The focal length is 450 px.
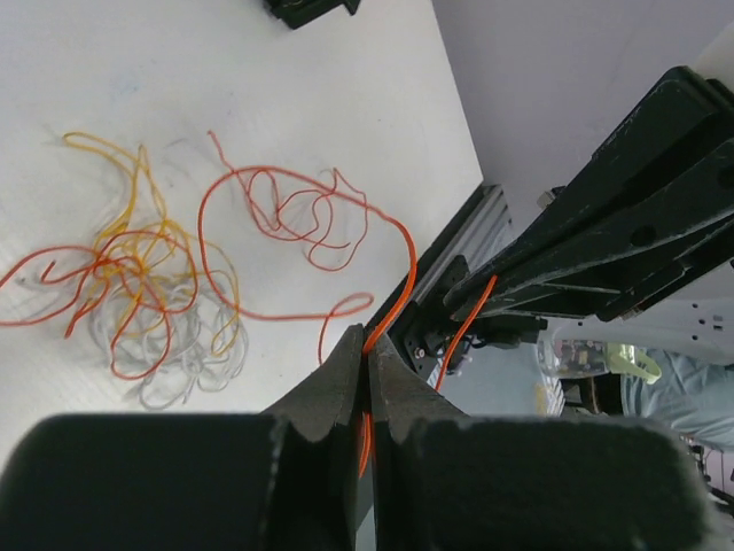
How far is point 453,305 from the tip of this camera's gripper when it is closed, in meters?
0.072

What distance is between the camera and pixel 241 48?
386mm

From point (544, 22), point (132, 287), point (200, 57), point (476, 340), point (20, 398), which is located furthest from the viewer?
point (544, 22)

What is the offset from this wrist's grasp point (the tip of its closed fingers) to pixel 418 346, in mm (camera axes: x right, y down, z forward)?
(64, 65, 433)

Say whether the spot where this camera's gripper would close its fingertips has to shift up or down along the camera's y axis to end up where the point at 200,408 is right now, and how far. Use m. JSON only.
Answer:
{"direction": "down", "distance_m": 0.081}

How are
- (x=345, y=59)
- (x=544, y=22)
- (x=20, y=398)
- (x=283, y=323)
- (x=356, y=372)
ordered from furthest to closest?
(x=544, y=22) → (x=345, y=59) → (x=283, y=323) → (x=20, y=398) → (x=356, y=372)

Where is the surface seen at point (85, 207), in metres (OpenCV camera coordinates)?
(-0.185, -0.049, 0.290)

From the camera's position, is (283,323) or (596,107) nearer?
(283,323)

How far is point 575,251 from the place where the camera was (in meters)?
0.187

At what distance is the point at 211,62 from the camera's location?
0.363m

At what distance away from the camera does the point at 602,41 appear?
607 mm

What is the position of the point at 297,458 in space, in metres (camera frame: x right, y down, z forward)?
(-0.007, 0.016, 0.041)

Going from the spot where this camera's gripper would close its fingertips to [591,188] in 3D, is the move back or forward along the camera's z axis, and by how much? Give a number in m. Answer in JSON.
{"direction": "forward", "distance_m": 0.039}

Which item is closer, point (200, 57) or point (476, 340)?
point (200, 57)

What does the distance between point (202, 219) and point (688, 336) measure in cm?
49.3

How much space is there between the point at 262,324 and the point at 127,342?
0.116 meters

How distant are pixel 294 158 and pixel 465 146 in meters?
0.367

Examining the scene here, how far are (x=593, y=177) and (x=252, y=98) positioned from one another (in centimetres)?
30.8

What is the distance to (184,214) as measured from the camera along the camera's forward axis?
13.53 inches

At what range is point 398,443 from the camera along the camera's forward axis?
0.042m

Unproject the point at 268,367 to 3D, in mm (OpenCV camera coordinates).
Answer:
(-91, 77, 406)

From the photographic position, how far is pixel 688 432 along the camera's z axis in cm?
176.5

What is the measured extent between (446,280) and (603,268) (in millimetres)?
428

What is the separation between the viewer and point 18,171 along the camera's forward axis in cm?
26.2

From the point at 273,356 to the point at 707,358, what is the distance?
44.6 centimetres

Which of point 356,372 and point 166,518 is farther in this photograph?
point 356,372

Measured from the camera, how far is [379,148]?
535 millimetres
